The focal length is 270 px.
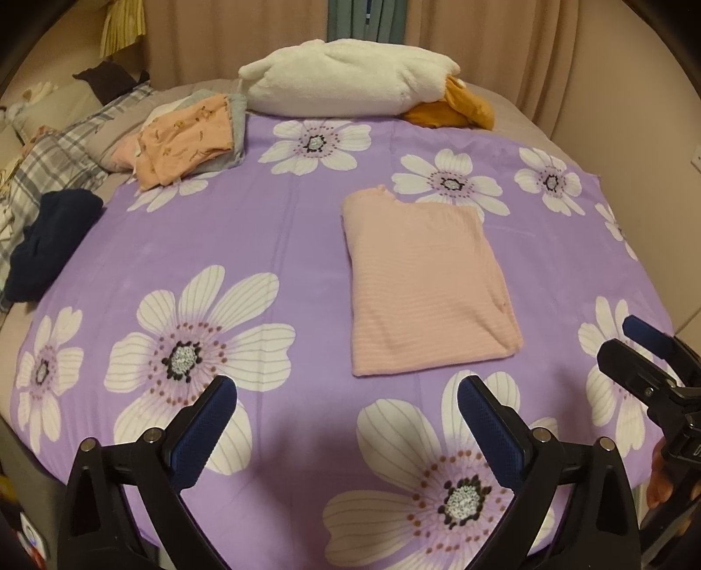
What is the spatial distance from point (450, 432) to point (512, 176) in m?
0.598

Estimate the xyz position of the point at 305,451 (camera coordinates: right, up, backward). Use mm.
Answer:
(-38, -128, -202)

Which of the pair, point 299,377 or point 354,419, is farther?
point 299,377

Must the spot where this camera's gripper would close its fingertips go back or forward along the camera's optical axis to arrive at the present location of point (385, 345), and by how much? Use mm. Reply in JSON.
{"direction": "forward", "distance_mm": 113}

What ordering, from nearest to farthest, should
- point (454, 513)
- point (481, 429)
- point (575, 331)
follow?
point (481, 429) < point (454, 513) < point (575, 331)

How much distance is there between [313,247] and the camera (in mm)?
350

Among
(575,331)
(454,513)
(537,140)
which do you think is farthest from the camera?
(537,140)

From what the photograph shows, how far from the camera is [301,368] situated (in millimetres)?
249

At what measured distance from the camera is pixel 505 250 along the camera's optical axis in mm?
363

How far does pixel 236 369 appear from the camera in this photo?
9.63 inches

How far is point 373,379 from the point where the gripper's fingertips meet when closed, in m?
0.124

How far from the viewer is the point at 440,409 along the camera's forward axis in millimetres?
227

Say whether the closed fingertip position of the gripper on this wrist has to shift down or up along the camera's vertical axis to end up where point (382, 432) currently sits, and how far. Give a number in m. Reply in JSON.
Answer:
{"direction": "down", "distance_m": 0.079}

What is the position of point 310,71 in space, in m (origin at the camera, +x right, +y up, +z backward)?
(-0.083, 0.487, -0.416)

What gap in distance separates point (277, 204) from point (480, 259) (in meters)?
0.315

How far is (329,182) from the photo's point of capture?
0.453m

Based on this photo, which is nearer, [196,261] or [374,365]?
[374,365]

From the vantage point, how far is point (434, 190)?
0.450 m

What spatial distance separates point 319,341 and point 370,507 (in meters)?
0.166

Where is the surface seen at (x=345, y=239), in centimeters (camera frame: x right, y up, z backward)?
(-0.5, 8.3, -36.1)

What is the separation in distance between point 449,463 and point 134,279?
1.514 ft

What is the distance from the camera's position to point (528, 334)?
10.84 inches

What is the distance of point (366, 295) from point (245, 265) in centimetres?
16.9

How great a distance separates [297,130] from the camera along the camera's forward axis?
52.6cm

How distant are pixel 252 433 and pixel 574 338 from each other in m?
0.402

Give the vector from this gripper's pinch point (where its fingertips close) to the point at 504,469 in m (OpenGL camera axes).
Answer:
(0.049, -0.018, 0.069)
